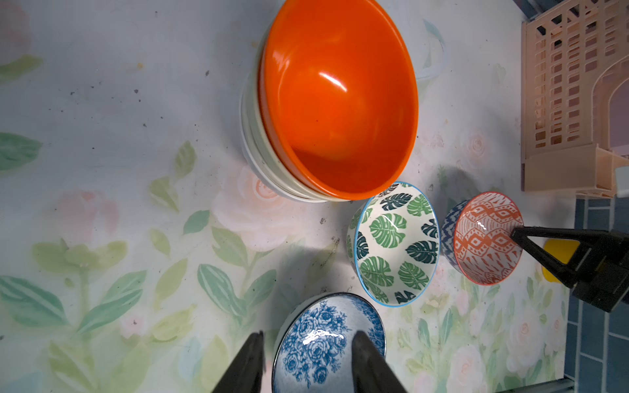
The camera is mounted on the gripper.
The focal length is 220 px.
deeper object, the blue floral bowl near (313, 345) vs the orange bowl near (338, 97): The blue floral bowl.
